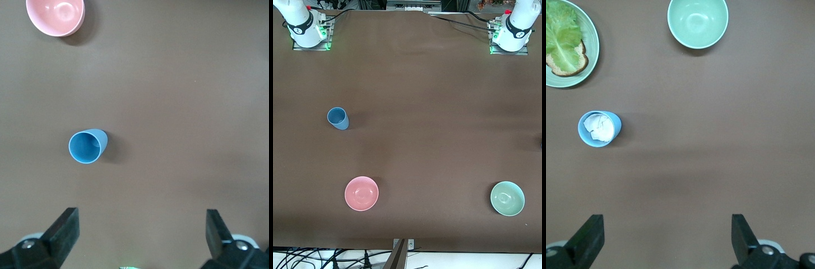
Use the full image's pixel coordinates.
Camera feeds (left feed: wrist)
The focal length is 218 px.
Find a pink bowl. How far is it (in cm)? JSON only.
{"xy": [56, 15], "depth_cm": 54.5}
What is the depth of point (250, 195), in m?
0.634
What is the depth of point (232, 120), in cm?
59.3
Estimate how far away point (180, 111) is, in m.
0.593
